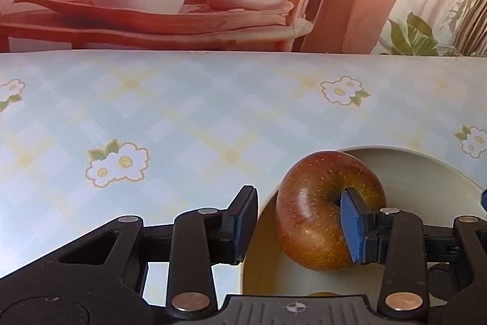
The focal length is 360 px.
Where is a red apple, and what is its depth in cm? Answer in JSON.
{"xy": [310, 237], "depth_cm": 16.9}
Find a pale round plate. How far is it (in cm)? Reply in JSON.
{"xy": [420, 184], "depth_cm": 24.7}
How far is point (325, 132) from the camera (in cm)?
28.4
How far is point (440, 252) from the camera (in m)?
0.09
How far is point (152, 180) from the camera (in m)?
0.22
